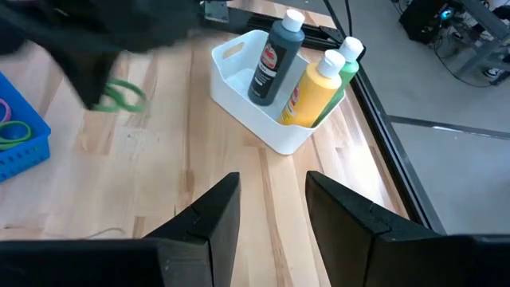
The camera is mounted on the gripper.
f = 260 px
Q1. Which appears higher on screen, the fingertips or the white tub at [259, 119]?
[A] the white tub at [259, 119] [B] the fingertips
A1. [A] the white tub at [259, 119]

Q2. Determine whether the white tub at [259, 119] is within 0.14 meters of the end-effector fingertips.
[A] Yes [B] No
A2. [B] No

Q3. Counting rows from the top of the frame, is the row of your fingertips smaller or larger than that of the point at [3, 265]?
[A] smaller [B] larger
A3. [A] smaller

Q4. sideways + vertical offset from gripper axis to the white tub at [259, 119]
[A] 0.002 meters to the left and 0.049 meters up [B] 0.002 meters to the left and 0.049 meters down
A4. [B] 0.002 meters to the left and 0.049 meters down

